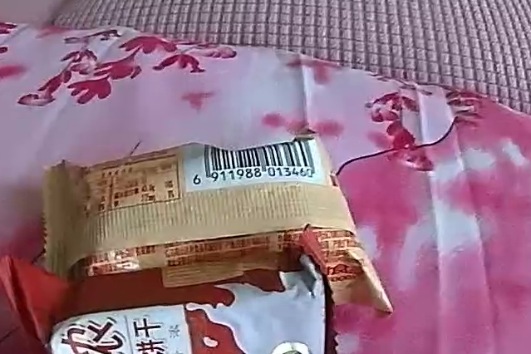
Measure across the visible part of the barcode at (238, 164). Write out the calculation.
Physical size ≈ 4.0 cm
Endpoints: (181, 167), (323, 160)
Size in pixels = √((323 - 181)² + (167 - 160)²) = 142 px
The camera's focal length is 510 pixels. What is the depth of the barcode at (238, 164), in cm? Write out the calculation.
Depth = focal length × physical size / size in pixels = 510 × 4.0 / 142 = 14.4 cm
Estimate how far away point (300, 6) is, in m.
0.28
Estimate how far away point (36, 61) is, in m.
0.25
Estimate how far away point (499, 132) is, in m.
0.19
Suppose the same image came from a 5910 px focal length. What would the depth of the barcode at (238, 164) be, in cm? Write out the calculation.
Depth = focal length × physical size / size in pixels = 5910 × 4.0 / 142 = 166.5 cm
